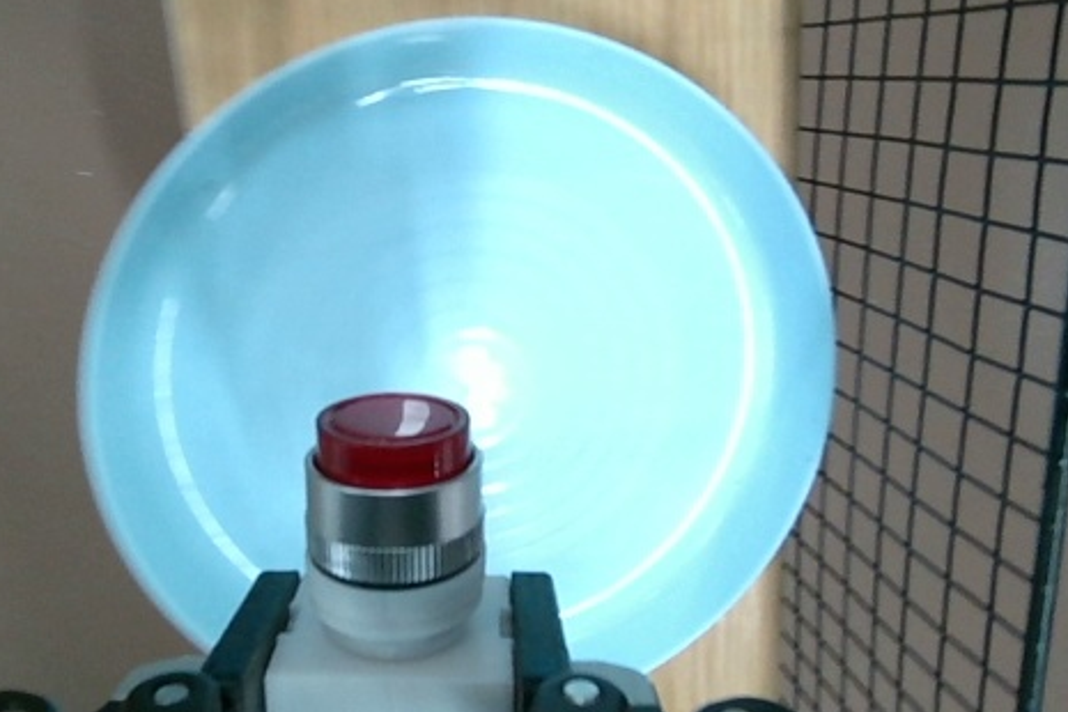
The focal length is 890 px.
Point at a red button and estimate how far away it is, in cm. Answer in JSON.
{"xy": [387, 439], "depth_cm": 12.7}
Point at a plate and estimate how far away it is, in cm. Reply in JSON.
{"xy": [492, 214], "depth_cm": 22.2}
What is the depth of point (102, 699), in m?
0.426
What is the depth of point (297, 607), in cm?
14.8
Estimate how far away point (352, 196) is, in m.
0.216
